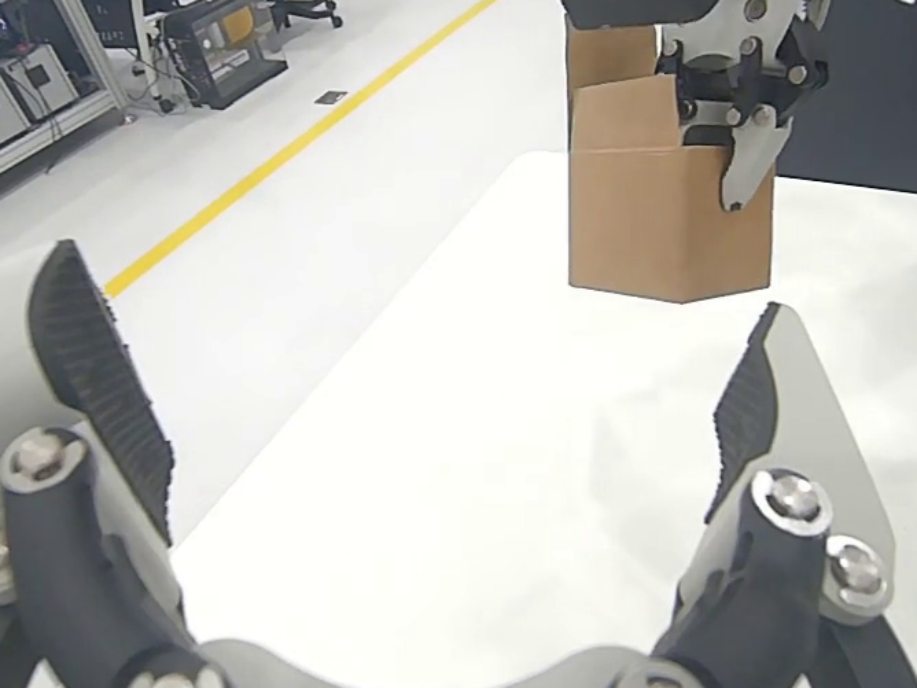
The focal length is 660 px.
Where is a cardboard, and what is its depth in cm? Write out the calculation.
Position in the image: (649, 227)
Opposite edges: (669, 76), (672, 301)
Span in pixels = √((672 − 669)² + (301 − 76)²) = 225 px
Actual span ≈ 11.5 cm
Distance = focal length × actual span / span in pixels = 660 × 11.5 / 225 = 33.7 cm
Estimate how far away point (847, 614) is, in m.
0.07
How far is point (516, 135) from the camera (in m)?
2.33
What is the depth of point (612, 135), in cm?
36.0
